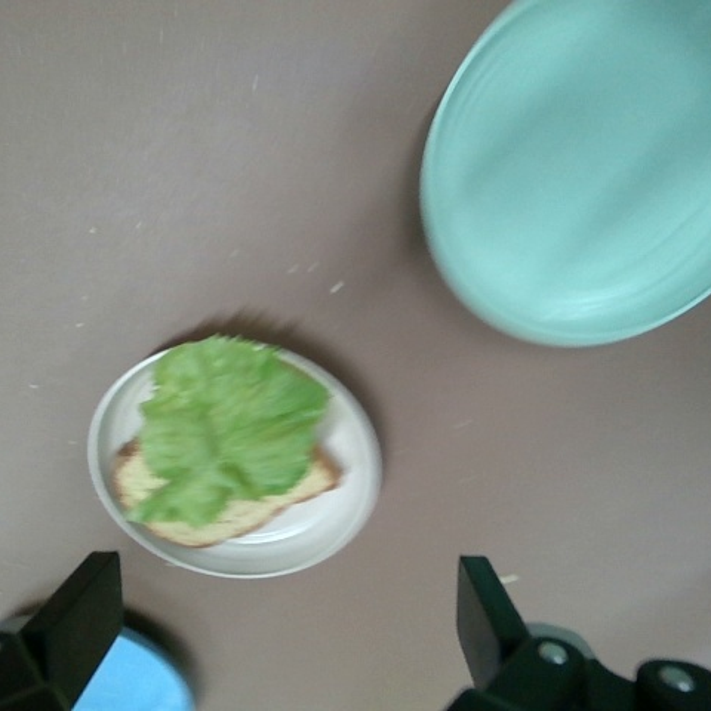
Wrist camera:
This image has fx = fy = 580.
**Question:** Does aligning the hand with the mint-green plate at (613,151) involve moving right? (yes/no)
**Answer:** Yes

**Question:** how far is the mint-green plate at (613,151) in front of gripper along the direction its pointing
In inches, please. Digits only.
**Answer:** 6.9

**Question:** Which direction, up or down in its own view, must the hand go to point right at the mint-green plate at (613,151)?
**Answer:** up

